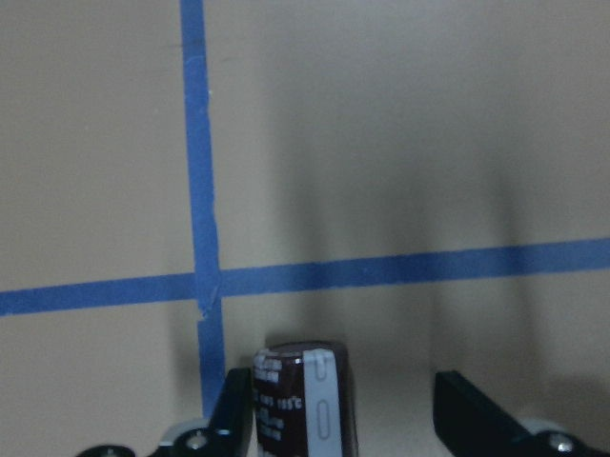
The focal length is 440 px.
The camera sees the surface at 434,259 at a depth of 150 millimeters.
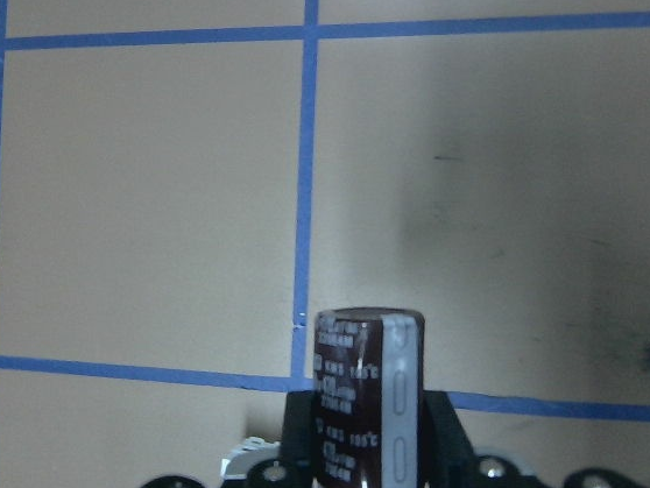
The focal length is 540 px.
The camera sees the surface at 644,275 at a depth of 330 millimeters.
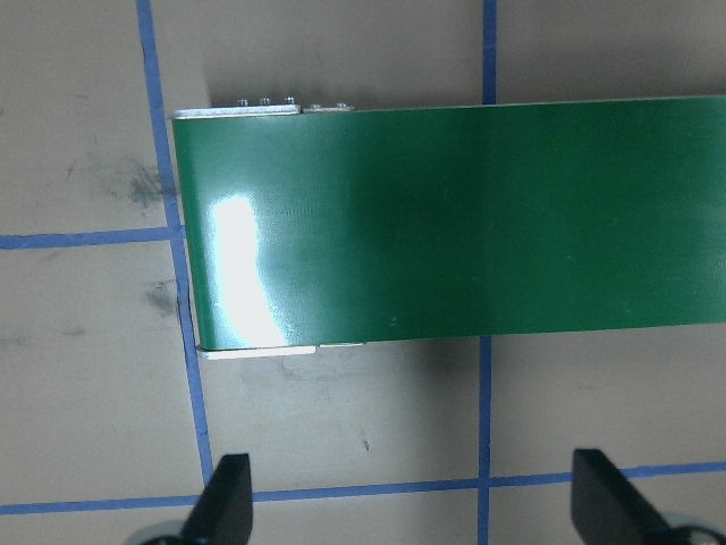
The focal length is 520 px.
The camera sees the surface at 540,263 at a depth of 353 millimeters.
